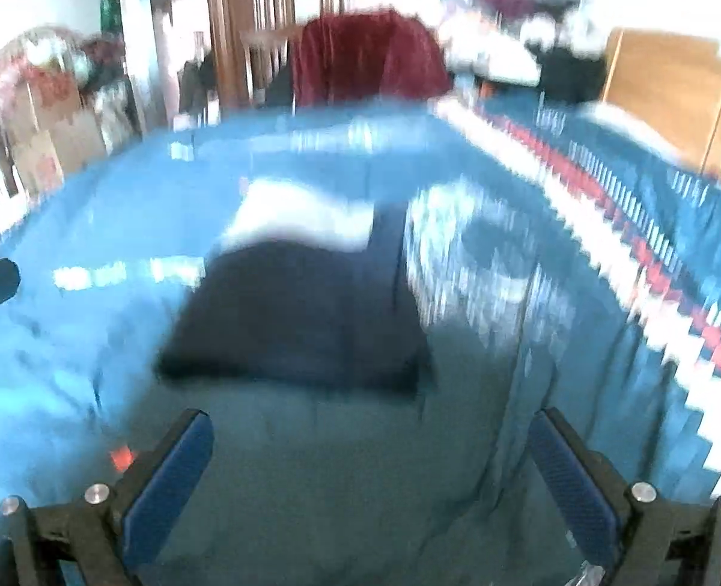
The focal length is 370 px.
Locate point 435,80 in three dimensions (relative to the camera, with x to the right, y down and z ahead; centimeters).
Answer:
(30.5, -89.5, 133.9)

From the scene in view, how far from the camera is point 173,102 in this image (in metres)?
2.16

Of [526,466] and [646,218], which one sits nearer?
[526,466]

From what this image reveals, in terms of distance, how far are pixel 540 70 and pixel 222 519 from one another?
158.4 cm

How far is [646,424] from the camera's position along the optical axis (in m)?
0.22

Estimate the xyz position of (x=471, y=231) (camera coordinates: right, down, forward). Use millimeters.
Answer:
(150, -84, 480)

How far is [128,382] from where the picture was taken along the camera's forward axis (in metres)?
0.32

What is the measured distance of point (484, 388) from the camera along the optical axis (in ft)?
0.99

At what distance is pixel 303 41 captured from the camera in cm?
135.8

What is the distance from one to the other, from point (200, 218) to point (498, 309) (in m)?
0.49

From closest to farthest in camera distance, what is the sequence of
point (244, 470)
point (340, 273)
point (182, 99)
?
point (244, 470)
point (340, 273)
point (182, 99)

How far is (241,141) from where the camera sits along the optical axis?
944 mm

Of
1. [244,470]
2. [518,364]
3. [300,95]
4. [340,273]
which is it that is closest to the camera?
[244,470]

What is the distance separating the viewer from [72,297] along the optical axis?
432 millimetres

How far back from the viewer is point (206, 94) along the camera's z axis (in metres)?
2.09

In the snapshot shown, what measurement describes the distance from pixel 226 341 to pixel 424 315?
0.644 feet

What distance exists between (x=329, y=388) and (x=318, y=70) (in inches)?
60.35

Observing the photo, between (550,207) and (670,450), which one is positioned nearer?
(670,450)

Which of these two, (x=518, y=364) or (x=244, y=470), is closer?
(x=244, y=470)

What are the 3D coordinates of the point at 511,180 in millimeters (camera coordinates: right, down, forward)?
(267, -206, 601)

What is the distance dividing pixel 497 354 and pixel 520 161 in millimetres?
512

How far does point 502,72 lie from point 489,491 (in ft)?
4.93

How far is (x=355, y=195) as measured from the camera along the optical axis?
597mm
